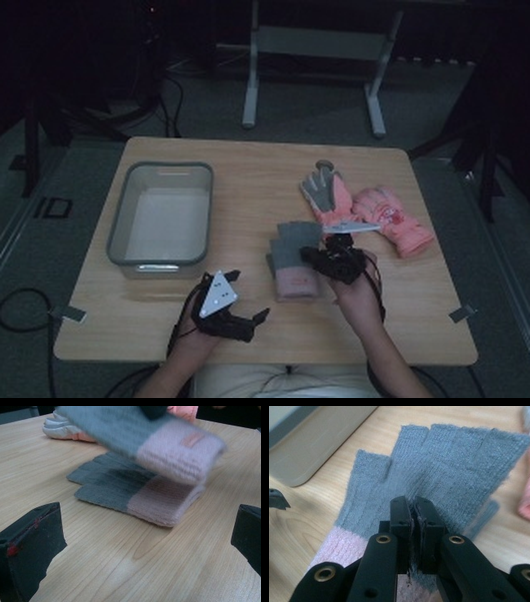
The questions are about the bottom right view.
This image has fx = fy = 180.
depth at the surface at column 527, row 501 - 16.2 centimeters
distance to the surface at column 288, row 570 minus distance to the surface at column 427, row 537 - 12.1 centimeters
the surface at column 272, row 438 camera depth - 19.2 centimeters
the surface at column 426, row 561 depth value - 7.8 centimeters
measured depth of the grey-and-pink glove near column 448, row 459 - 11.3 centimeters
